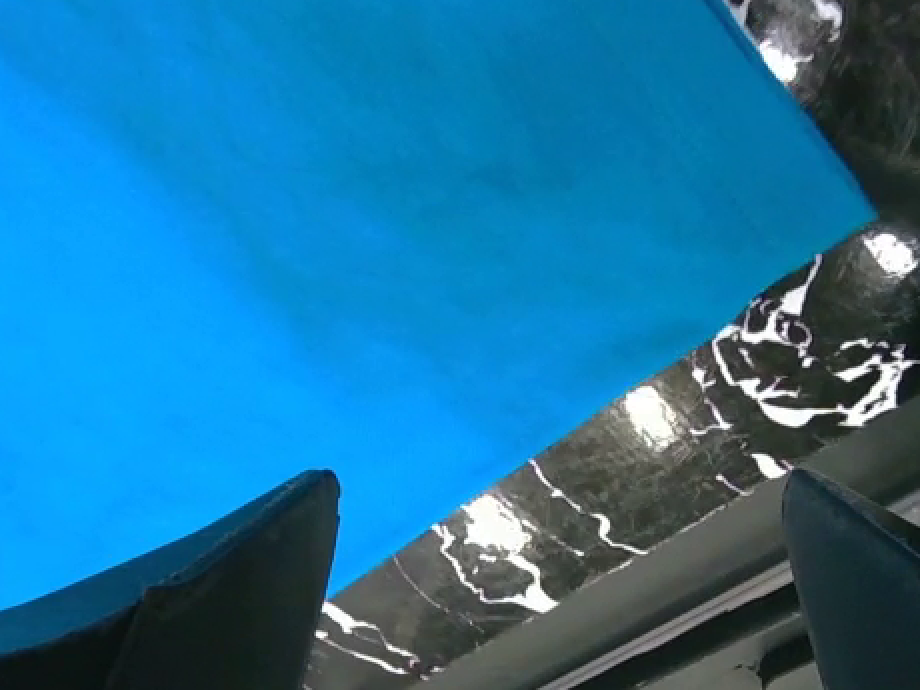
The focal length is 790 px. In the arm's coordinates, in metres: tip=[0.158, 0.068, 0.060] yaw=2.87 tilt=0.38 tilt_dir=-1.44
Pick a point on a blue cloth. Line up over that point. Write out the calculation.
Blue cloth: pixel (357, 191)
Spot straight below the gripper: (592, 365)
Gap right in the image ~ -0.054 m
Gap up in the image ~ 0.042 m
Image right, in the arm's axes = (cos(yaw), sin(yaw)) = (cos(2.87), sin(2.87)) = (-0.963, 0.268)
Image up, in the arm's axes = (-sin(yaw), cos(yaw)) = (-0.268, -0.963)
Move = gap right * image right + gap up * image up = -0.054 * (-0.963, 0.268) + 0.042 * (-0.268, -0.963) = (0.041, -0.055) m
New position = tip + move = (0.158, 0.068) + (0.041, -0.055) = (0.199, 0.013) m
Length of the move = sqrt(0.041**2 + (-0.055)**2) = 0.069 m
Lined up before the move (within 0.02 m)? 0.069 >= 0.02, so no
